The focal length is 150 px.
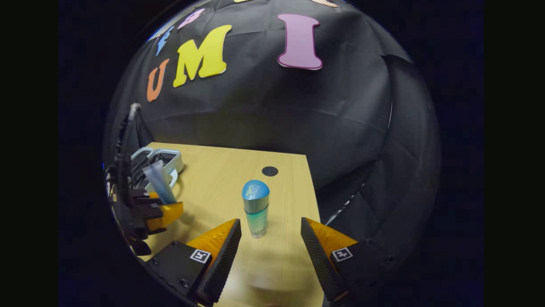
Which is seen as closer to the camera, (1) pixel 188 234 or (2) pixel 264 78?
(1) pixel 188 234

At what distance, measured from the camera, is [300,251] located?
0.220m

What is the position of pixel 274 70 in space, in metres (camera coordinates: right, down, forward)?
(0.007, -0.342, 0.425)

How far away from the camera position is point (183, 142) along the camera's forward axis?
25.88 inches

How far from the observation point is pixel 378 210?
19.13 inches

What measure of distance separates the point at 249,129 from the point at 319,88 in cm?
33.6

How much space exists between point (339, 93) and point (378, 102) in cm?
19.7

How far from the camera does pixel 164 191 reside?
189 millimetres

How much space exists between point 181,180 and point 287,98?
0.513 m

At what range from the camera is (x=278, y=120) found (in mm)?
536

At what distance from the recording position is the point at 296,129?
0.548 meters

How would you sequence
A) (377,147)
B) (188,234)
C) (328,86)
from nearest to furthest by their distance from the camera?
1. (188,234)
2. (328,86)
3. (377,147)

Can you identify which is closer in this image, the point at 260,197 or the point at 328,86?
the point at 260,197

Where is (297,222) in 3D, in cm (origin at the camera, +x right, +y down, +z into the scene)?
(6.1, 19.0, 29.5)

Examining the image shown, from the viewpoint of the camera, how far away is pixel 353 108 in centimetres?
46.8

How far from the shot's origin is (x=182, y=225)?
9.95 inches

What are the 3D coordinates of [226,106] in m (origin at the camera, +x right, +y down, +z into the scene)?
(-0.189, -0.219, 0.523)

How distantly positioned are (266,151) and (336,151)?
12.42 inches

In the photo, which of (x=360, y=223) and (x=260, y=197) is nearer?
(x=260, y=197)

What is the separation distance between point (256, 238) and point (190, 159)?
0.461 metres

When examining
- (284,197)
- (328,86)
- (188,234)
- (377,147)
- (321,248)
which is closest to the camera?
(321,248)

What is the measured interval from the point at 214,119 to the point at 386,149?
32.09 inches

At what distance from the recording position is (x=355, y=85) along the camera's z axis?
1.374 feet
